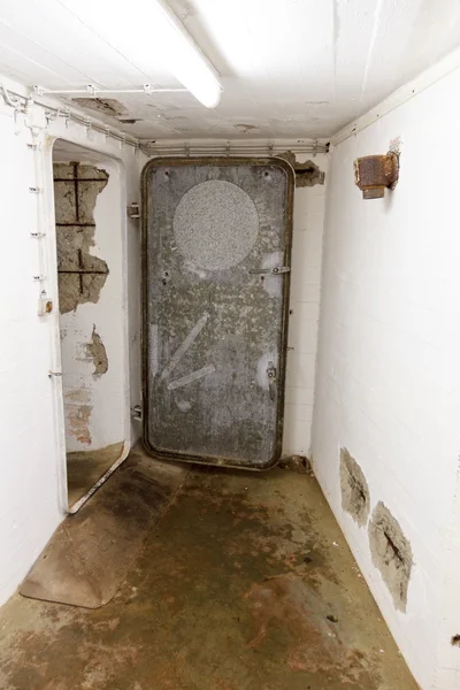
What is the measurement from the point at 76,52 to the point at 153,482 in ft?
8.55

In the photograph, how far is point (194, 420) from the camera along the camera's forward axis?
353 centimetres

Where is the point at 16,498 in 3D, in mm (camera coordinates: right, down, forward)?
(-1023, 736, 2254)

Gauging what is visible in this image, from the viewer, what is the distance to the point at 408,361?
1909mm

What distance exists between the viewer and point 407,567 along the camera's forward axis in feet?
6.31

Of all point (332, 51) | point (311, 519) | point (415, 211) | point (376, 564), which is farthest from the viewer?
point (311, 519)

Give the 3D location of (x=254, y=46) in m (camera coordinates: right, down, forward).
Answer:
(0.08, -0.97, 1.53)

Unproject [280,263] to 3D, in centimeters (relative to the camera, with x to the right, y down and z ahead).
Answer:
(34, -55, 321)

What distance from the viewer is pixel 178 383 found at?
3498 millimetres

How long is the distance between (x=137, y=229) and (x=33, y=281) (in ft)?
4.41

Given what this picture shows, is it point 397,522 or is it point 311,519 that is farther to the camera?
point 311,519

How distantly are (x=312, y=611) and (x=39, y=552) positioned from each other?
1430 mm

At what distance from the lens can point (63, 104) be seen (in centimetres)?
238

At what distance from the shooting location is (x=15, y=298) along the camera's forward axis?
2.16 metres

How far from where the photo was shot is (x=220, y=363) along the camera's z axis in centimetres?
343

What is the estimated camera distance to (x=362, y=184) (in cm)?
209

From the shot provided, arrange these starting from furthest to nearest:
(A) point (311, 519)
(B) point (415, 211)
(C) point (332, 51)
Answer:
1. (A) point (311, 519)
2. (B) point (415, 211)
3. (C) point (332, 51)

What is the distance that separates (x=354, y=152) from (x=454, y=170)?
1.24 meters

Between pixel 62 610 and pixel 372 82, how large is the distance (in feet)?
8.99

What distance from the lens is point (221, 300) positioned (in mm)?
3338

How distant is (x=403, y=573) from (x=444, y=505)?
527 millimetres

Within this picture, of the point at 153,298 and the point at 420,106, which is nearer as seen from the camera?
the point at 420,106

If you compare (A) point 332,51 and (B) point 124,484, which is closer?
(A) point 332,51
